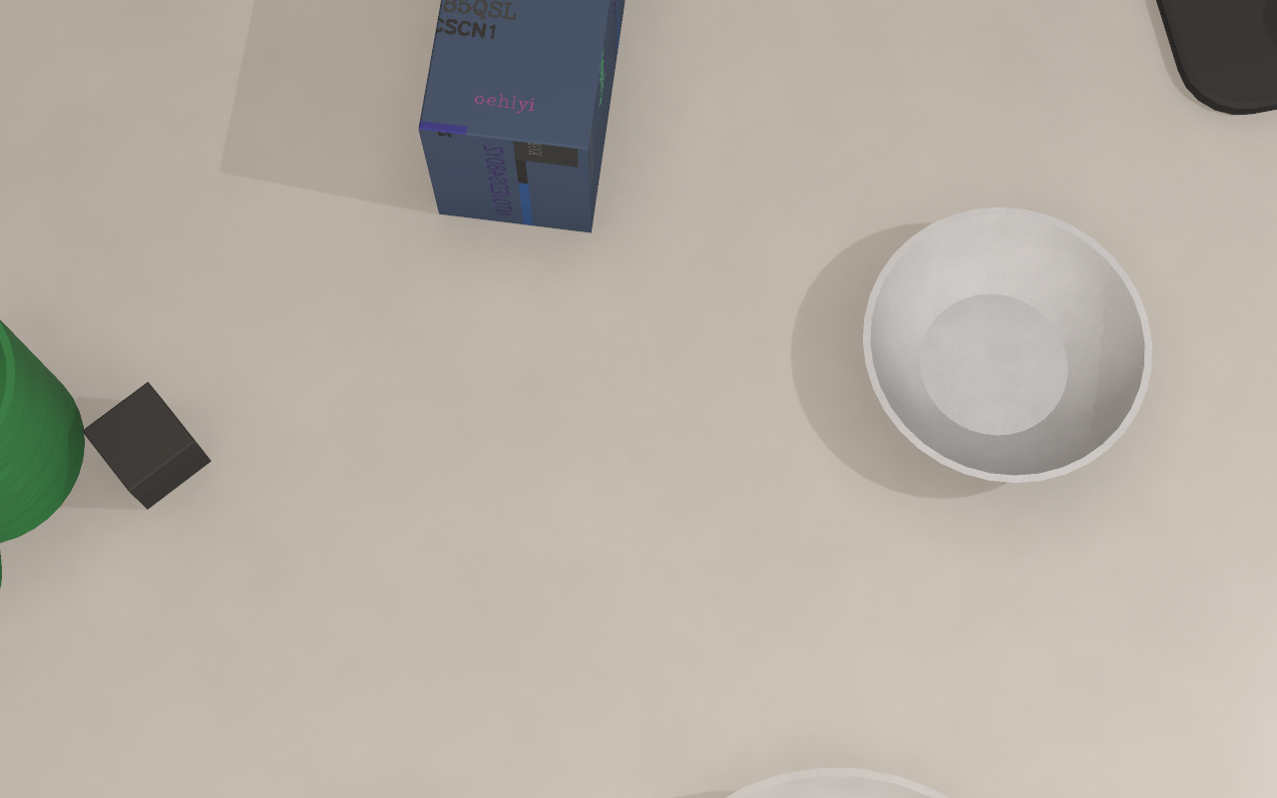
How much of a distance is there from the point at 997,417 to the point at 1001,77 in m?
0.155

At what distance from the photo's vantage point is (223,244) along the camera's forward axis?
80.4 cm

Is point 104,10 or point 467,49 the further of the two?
point 104,10

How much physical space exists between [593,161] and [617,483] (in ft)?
0.427

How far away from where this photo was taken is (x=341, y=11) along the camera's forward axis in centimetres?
83.5

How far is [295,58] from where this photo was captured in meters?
0.829

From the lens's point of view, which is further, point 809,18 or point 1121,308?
point 809,18

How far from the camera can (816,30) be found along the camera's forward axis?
0.834 metres

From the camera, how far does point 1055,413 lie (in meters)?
0.781

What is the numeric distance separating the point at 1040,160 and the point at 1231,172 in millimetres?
82

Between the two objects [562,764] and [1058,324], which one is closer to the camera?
[562,764]

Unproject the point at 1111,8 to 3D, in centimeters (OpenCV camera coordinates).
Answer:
(20.8, -17.1, 83.9)

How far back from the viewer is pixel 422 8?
0.836 m

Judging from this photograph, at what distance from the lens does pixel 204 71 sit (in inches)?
32.54

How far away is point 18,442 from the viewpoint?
2.311ft

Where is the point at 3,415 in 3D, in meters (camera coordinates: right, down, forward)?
(-0.228, 0.006, 0.685)
